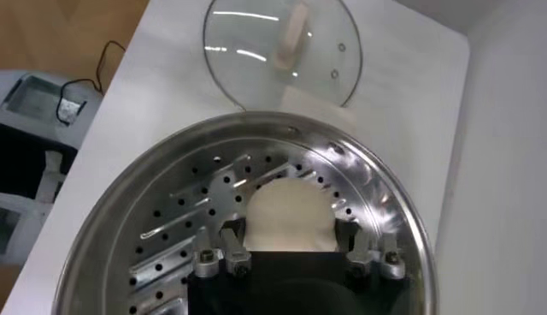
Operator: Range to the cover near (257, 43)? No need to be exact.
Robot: 47 centimetres
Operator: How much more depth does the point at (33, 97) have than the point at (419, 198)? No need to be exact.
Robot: 41 centimetres
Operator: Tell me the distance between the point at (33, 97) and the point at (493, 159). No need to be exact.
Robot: 125 centimetres
